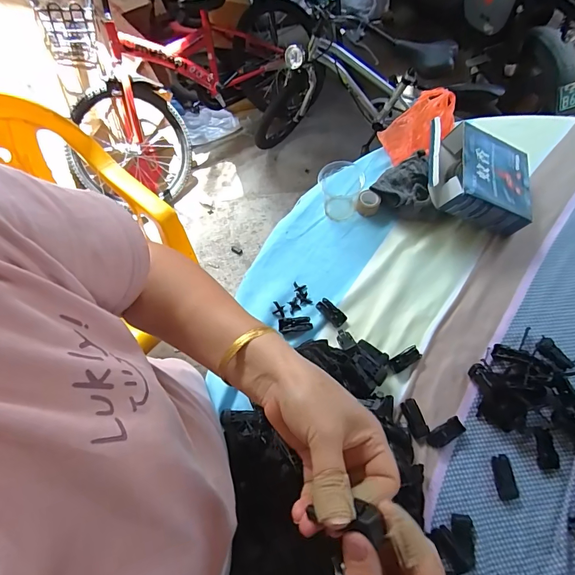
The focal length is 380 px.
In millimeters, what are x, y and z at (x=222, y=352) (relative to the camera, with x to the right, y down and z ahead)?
(-51, 51, 296)

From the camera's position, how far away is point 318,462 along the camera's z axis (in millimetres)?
227

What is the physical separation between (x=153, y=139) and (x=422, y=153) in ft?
4.640

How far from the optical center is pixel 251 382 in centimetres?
28.1

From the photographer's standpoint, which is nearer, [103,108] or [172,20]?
[103,108]

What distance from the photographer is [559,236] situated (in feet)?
2.030

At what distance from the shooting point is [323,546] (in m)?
0.370

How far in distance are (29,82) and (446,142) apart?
173.7 centimetres

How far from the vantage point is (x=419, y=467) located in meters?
0.461

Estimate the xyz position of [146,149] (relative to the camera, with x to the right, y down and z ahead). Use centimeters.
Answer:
(-63.5, -61.8, 169.1)

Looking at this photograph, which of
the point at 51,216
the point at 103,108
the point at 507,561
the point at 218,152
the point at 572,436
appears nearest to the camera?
the point at 51,216

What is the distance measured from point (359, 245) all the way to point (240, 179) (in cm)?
133.2

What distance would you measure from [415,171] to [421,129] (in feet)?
0.431

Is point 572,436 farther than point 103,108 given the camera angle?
No

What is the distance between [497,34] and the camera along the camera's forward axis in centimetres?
173.4

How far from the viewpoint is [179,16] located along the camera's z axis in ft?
7.421

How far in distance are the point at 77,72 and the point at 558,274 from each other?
5.960 feet

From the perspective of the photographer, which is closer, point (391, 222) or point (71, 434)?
point (71, 434)

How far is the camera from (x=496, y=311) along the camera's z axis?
1.828 ft

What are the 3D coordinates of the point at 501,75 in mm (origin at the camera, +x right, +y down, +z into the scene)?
(1018, -1009, 1794)

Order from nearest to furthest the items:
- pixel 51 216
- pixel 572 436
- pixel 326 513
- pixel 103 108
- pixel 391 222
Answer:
pixel 326 513
pixel 51 216
pixel 572 436
pixel 391 222
pixel 103 108

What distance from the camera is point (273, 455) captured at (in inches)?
15.88

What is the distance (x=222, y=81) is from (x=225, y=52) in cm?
48.1
